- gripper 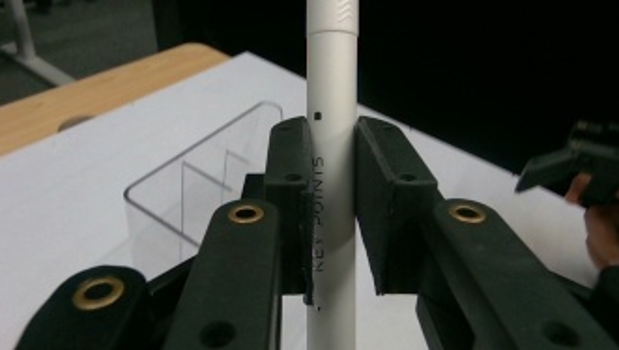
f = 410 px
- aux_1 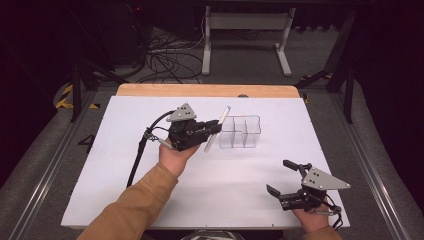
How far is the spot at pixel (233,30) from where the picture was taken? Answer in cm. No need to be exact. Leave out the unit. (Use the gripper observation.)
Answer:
120
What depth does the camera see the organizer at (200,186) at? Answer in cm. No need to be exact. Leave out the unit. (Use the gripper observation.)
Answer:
23
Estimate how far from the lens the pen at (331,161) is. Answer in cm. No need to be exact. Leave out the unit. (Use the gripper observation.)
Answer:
9
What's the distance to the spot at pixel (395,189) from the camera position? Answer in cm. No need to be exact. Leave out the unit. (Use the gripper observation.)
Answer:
7
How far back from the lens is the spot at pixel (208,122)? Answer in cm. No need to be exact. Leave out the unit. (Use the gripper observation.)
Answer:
42
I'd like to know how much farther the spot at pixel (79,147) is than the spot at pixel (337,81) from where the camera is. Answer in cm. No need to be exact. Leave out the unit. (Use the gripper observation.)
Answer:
26
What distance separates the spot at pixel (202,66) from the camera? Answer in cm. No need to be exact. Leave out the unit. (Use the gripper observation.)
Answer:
54
